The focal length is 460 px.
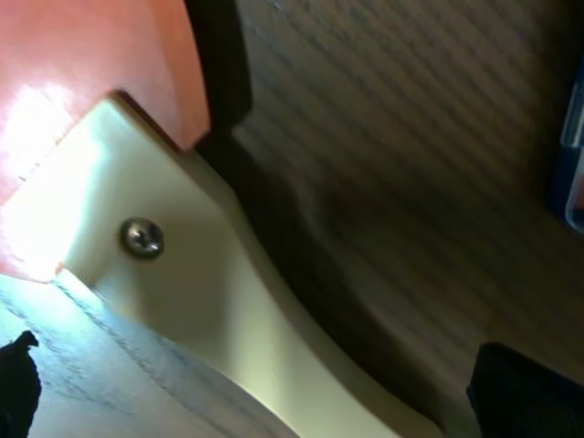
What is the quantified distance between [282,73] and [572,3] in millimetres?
57

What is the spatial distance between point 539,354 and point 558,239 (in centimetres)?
3.1

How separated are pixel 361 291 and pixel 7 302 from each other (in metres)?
0.09

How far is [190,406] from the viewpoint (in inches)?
4.87

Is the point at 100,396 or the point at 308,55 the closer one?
the point at 308,55

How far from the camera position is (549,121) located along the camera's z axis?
0.10 meters

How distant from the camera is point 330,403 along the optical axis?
0.10 m

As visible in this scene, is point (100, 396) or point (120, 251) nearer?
point (120, 251)

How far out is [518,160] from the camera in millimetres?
102

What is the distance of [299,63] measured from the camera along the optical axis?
94 millimetres

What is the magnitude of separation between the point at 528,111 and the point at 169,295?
0.08 metres

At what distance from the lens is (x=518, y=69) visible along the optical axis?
96 mm

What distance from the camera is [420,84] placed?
0.10 m

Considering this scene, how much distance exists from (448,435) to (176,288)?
0.290 ft

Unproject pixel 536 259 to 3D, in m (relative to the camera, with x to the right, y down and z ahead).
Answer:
(0.056, 0.009, 0.110)

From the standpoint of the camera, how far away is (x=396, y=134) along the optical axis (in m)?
0.10

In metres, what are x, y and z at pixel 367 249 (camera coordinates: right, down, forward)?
(0.017, 0.007, 0.109)

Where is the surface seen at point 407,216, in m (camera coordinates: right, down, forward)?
(0.026, 0.000, 0.106)

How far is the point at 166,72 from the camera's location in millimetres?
82

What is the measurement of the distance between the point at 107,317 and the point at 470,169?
3.71 inches
